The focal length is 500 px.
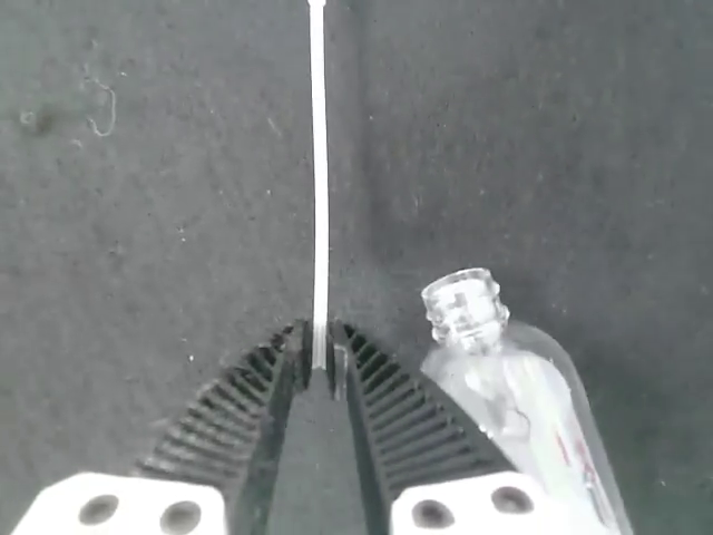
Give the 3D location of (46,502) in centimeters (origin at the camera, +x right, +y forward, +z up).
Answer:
(-4.3, 7.2, -3.4)

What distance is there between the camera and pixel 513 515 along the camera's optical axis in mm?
74

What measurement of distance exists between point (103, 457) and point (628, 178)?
0.180 metres

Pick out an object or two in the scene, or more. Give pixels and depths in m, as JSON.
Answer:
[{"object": "uncapped bottle", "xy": [514, 385], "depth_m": 0.121}, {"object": "thin white dip tube", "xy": [319, 168], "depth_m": 0.142}]

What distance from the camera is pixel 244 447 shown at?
87 millimetres

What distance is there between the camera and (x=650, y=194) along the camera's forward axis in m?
0.139

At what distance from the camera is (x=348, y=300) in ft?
0.490

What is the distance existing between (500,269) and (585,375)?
0.042m

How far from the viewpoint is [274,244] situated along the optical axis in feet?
0.482

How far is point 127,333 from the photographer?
155mm

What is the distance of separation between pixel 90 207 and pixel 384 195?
0.280 ft

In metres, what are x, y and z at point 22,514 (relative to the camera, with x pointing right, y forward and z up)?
(-0.111, 0.172, -0.086)

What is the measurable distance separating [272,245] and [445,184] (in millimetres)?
52

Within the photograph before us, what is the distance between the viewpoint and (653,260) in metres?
0.143

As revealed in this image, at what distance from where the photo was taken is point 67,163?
146 millimetres
